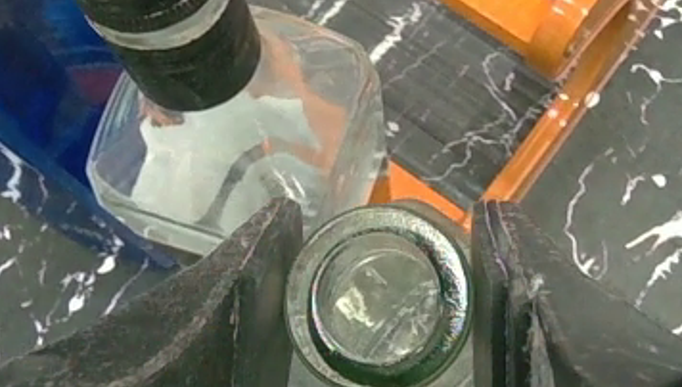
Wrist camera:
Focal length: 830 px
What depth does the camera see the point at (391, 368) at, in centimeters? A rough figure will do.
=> 13
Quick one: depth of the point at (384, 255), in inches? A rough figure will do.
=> 5
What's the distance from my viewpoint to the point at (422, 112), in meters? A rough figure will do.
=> 0.42
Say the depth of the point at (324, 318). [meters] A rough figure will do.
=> 0.13
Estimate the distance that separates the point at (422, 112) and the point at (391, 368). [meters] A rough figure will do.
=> 0.30
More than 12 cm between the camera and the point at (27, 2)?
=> yep
